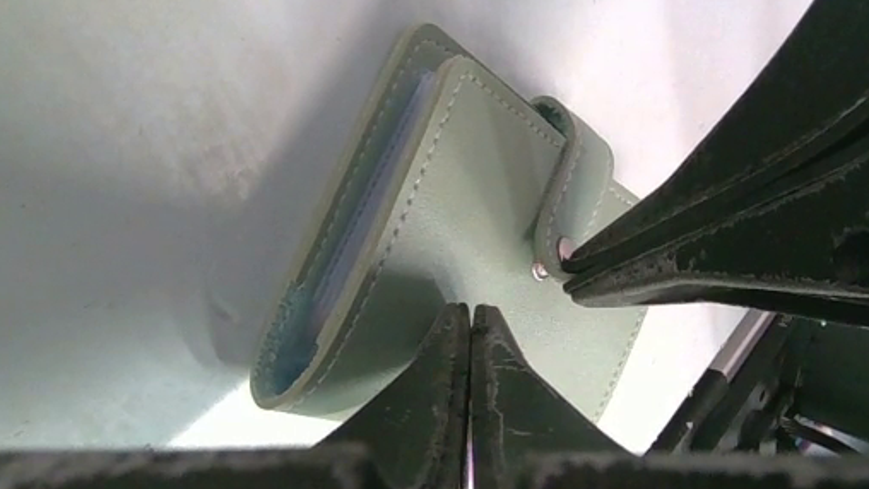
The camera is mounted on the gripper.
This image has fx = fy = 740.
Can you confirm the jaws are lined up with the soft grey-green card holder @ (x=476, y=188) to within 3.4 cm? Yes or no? Yes.
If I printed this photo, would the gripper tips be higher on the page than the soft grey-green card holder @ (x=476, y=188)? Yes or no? No.
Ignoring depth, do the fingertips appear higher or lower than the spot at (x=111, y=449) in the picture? Higher.
